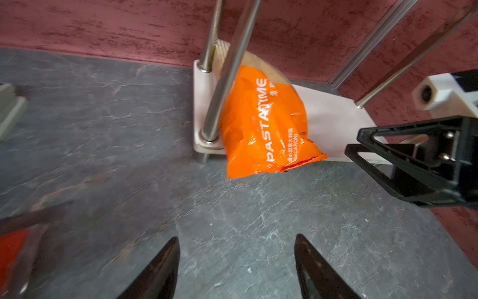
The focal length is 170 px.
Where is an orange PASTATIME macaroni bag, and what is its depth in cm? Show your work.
Pixel: (268, 144)
Opposite edges: (264, 73), (278, 171)
Size in the image = √((278 - 264)² + (171 - 73)²) = 99 px
Actual size ≈ 14.6 cm
Distance = focal length × actual size / size in the image = 170 × 14.6 / 99 = 25.1 cm
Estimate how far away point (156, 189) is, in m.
0.25
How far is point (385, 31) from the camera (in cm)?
56.0
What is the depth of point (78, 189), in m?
0.22
